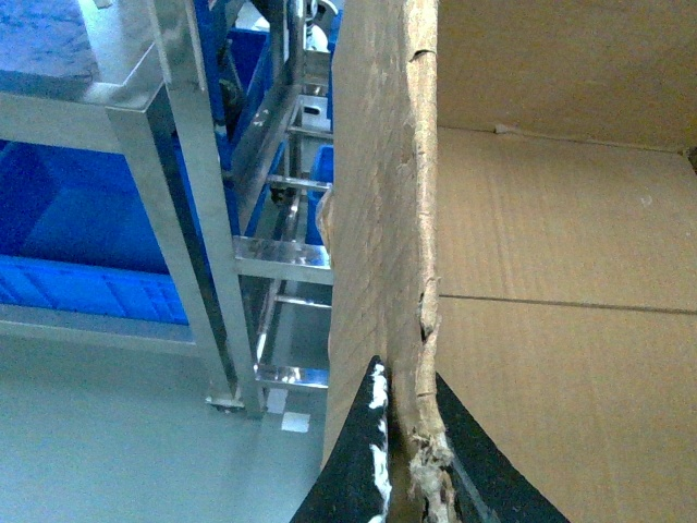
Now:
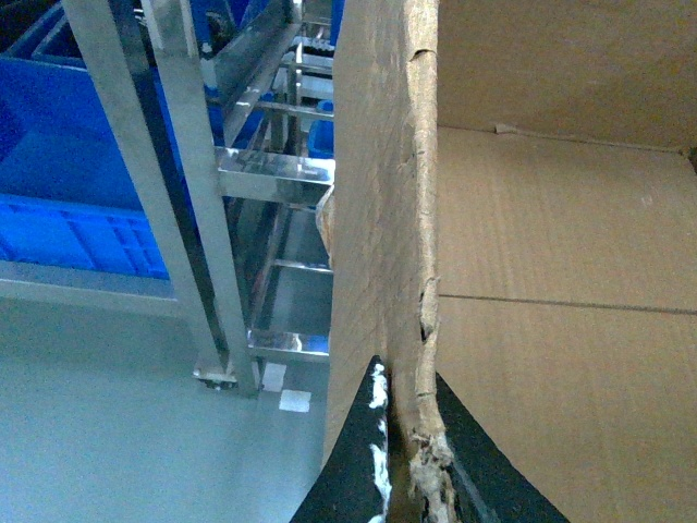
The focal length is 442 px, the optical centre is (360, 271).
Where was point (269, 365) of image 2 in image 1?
[273, 390]
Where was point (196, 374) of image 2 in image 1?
[208, 400]
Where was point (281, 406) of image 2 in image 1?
[283, 427]
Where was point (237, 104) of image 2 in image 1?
[249, 184]
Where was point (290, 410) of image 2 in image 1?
[291, 430]
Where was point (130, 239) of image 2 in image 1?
[157, 295]
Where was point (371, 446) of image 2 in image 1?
on the gripper
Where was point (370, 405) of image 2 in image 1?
on the gripper
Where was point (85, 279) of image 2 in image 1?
[117, 325]
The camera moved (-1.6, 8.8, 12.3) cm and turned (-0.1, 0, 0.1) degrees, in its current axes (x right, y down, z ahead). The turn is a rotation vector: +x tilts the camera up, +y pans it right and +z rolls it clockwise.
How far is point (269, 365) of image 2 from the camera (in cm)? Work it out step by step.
Same point in image 1: (273, 390)
Lens distortion: small
Without the rotation = (273, 390) rotated by (0.1, 0, -0.1) degrees = (273, 389)
Shift in y = 389 - 365 = 24 px
Pixels from centre = 389 - 271 = 118 px
Depth = (focal length * move down - pixels from centre * move ahead) / shift = (442 * 8.8 - 118 * 12.3) / 24 = (3889.6 - 1451.4) / 24 = 2438.2 / 24 = 101.6 cm
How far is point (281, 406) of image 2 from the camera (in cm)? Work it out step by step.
Same point in image 1: (283, 427)
Lens distortion: small
Without the rotation = (283, 427) rotated by (0.1, 0, -0.1) degrees = (283, 426)
Shift in y = 426 - 406 = 20 px
Pixels from centre = 426 - 271 = 155 px
Depth = (focal length * move down - pixels from centre * move ahead) / shift = (442 * 8.8 - 155 * 12.3) / 20 = (3889.6 - 1906.5) / 20 = 1983.1 / 20 = 99.2 cm
